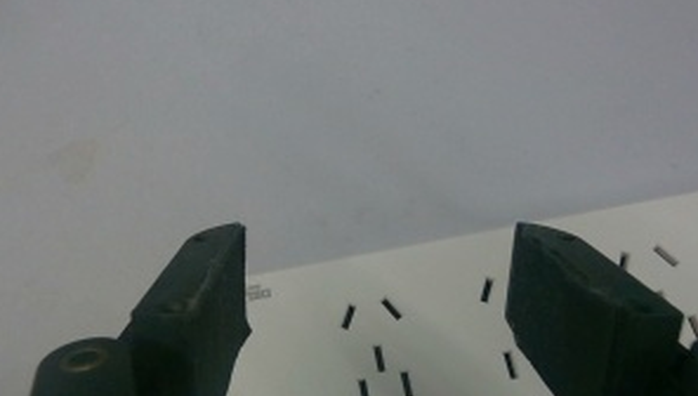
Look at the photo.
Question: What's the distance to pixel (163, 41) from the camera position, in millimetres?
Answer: About 243 millimetres

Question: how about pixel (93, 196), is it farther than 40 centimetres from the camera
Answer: No

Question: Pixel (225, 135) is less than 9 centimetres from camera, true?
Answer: No

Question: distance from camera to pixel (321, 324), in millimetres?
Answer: About 159 millimetres

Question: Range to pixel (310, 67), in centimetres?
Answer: About 23.4 centimetres

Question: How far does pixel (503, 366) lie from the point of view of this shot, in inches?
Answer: About 6.0 inches

